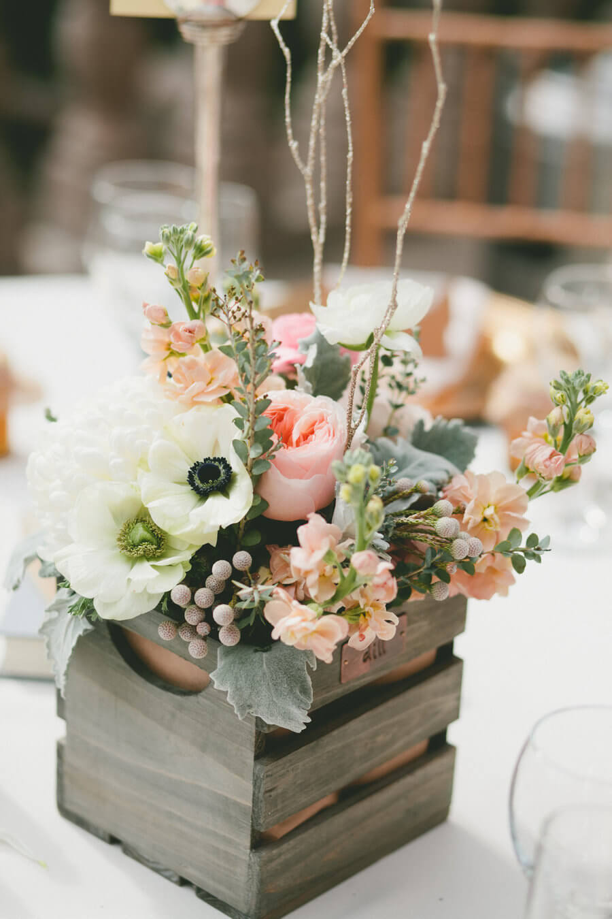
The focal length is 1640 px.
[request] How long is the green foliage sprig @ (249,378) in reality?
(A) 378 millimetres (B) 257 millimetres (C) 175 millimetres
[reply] (C) 175 millimetres
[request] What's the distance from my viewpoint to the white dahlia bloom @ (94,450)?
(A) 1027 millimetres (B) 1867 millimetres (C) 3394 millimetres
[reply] (A) 1027 millimetres
